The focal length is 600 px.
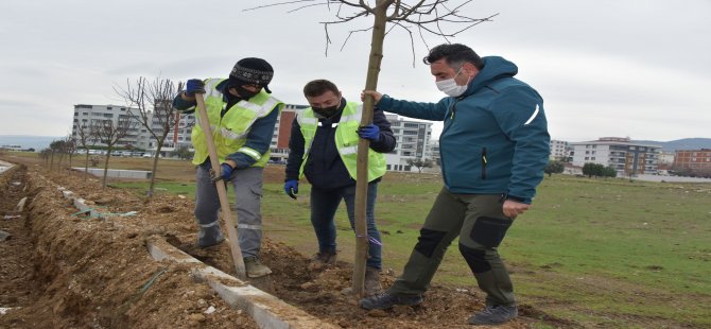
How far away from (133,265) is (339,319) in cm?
196

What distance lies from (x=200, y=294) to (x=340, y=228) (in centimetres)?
830

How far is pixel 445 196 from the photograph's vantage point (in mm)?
3922

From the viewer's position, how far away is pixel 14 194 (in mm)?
17141

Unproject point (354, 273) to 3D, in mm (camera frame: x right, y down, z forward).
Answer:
(-4, 768, 4219)

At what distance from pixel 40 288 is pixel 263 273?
8.47 ft

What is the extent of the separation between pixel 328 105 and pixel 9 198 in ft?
46.1

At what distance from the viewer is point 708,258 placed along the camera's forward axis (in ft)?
34.0

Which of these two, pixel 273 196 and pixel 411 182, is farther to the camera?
pixel 411 182

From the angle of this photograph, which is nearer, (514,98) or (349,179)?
(514,98)

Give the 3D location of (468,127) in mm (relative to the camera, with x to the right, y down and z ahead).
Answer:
(688, -223, 3639)

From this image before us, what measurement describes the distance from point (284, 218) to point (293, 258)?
314 inches

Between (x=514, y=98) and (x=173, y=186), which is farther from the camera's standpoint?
(x=173, y=186)

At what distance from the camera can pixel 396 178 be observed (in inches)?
1800

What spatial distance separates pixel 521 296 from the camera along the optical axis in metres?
5.63

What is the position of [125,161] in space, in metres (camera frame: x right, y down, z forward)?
(-22.62, -0.26, 58.84)

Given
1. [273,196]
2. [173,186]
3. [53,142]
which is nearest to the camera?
[273,196]

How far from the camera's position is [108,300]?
4316 mm

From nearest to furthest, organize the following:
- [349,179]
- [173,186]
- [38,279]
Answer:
1. [349,179]
2. [38,279]
3. [173,186]

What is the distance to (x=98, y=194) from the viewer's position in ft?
37.6

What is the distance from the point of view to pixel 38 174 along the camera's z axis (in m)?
23.6

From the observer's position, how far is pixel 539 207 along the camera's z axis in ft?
69.5

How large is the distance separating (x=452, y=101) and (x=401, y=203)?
17.5m
